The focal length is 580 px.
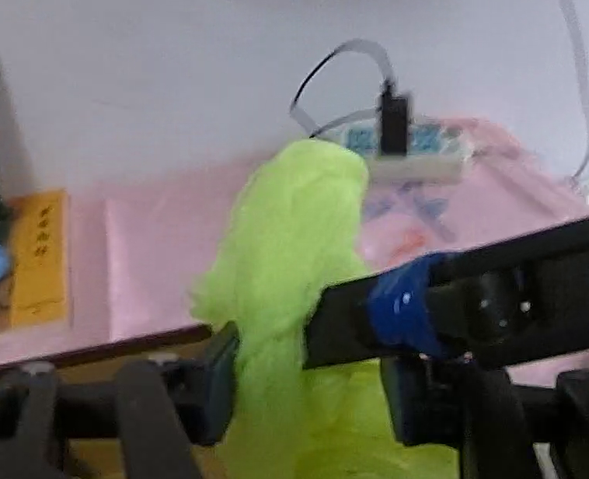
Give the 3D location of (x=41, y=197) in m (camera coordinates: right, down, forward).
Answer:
(-0.309, -0.046, 0.657)

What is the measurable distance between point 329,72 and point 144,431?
2.220 feet

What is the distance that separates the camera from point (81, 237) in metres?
0.594

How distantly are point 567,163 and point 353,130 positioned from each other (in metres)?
0.463

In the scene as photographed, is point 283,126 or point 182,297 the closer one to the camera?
point 182,297

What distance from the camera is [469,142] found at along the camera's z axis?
2.262ft

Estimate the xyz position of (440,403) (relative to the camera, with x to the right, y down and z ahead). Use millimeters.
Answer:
(28, 33, 108)

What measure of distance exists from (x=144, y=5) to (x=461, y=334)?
0.605m

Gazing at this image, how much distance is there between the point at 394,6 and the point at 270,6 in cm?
16.7

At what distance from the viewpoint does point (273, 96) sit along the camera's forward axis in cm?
70.3

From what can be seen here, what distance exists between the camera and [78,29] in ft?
1.911

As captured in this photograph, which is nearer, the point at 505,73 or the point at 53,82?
the point at 53,82

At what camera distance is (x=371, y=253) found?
0.562 meters

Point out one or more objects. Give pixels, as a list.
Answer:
- bright yellow-green cloth (290, 251)

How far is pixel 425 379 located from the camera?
11.3cm

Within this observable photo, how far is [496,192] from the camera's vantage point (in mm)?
648

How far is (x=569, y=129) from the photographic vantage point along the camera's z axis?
899 millimetres

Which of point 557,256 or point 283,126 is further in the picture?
point 283,126
